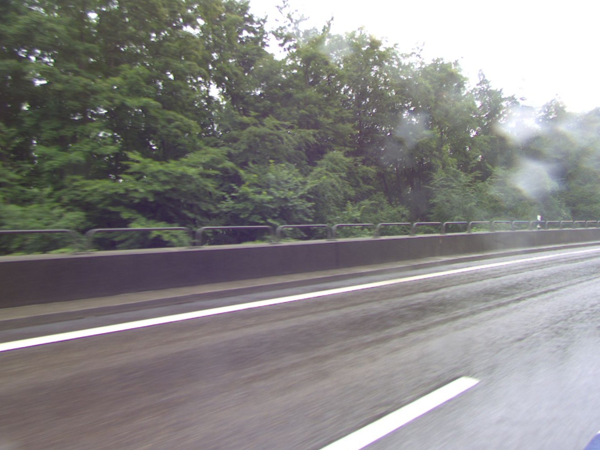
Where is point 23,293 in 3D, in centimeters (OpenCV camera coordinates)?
(-413, 100, 625)

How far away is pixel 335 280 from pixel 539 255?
10.5m

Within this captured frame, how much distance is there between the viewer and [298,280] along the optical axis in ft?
30.9

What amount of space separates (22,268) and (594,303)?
31.3 feet

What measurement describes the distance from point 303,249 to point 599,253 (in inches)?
558

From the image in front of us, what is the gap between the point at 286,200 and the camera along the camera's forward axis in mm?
17485

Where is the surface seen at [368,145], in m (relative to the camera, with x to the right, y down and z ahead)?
(5.91, -6.67, 38.94)

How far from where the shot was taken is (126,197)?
14664mm

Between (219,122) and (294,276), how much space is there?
13480mm

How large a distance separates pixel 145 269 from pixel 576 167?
52735mm

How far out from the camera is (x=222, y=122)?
2135cm

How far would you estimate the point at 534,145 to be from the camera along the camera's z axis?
4716 centimetres

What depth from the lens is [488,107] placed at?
47471 millimetres

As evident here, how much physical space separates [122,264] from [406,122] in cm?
3504

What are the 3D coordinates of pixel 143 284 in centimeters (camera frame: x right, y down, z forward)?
(-280, 103, 765)

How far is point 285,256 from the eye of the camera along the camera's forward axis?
1016 centimetres

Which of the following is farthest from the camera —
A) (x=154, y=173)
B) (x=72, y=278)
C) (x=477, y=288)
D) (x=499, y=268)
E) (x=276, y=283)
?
(x=154, y=173)

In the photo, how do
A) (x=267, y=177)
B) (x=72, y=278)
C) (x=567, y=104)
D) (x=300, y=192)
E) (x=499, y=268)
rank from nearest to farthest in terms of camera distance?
(x=72, y=278) < (x=499, y=268) < (x=300, y=192) < (x=267, y=177) < (x=567, y=104)

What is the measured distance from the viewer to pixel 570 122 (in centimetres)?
5501

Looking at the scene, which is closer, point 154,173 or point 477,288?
point 477,288

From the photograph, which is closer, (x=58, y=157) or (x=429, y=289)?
(x=429, y=289)

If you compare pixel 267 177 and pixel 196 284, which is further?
pixel 267 177

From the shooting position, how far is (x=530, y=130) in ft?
157
